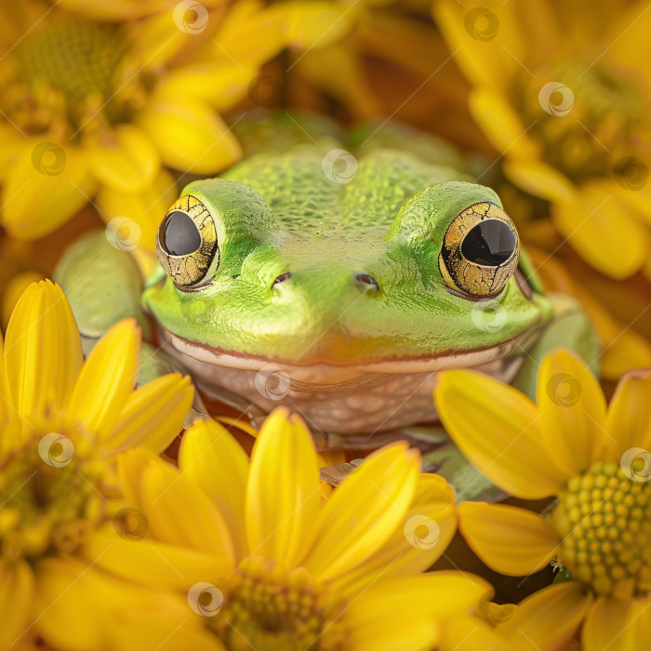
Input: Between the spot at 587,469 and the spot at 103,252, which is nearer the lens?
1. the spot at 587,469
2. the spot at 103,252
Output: 1.
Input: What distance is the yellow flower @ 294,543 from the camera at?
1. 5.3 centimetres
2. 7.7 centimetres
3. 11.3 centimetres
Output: 2.
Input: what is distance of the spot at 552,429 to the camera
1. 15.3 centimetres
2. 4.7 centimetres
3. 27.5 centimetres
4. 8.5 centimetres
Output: 4.
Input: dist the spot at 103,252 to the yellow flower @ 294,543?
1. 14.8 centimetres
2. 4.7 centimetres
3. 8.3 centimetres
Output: 2.
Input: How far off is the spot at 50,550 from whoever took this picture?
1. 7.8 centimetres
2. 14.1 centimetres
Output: 1.
